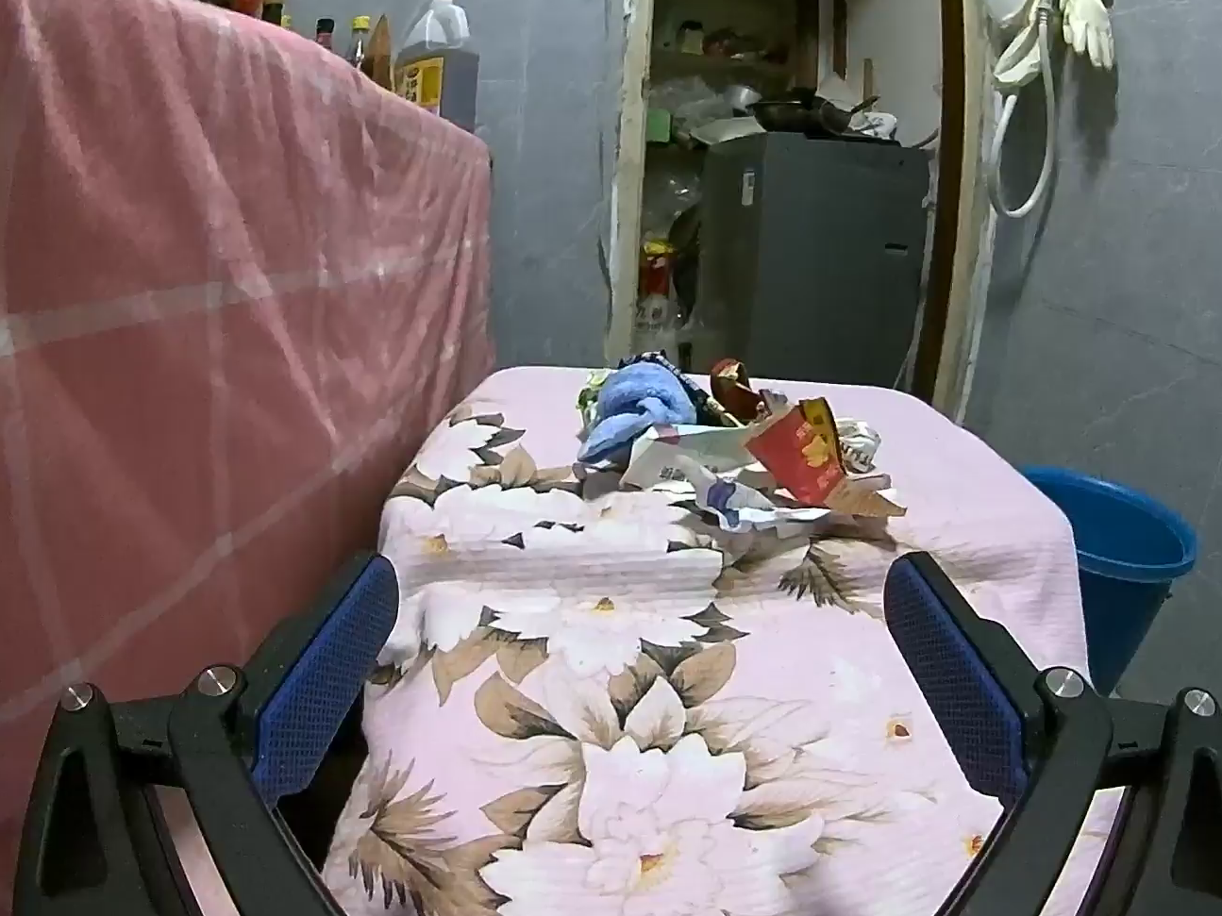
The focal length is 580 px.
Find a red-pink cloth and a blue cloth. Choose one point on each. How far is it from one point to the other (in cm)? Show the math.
Red-pink cloth: at (184, 272), depth ≈ 15.8 cm
Blue cloth: at (640, 395), depth ≈ 36.7 cm
Difference across the image ≈ 17.1 cm
Depth difference = 36.7 − 15.8 = 20.9 cm
Straight-line distance = √(difference across the image² + depth difference²) = √(17.1² + 20.9²) = 27.0 cm
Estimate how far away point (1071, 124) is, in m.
0.80
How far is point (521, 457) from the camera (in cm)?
38.0
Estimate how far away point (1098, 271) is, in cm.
79.1
